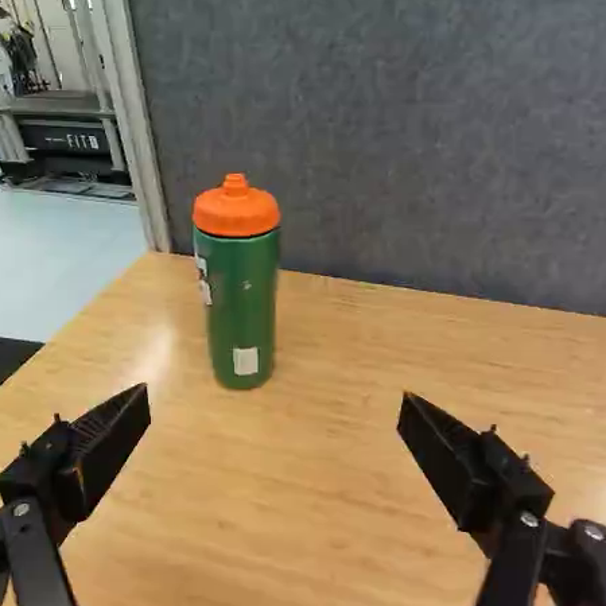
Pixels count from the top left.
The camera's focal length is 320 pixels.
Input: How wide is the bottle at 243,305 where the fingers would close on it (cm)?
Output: Maybe 6.6 centimeters.
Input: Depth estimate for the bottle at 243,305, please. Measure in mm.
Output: Approximately 282 millimeters.
